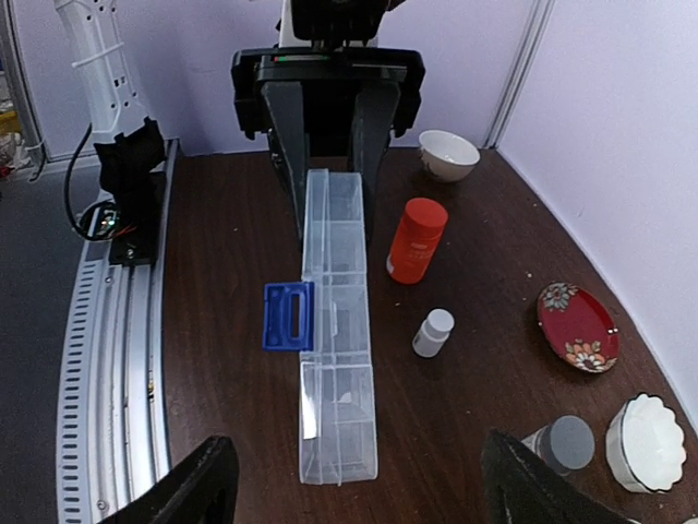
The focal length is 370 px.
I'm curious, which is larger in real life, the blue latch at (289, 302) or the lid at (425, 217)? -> the lid
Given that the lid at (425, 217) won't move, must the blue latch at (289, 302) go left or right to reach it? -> right
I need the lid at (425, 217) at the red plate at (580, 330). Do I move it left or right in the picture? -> right
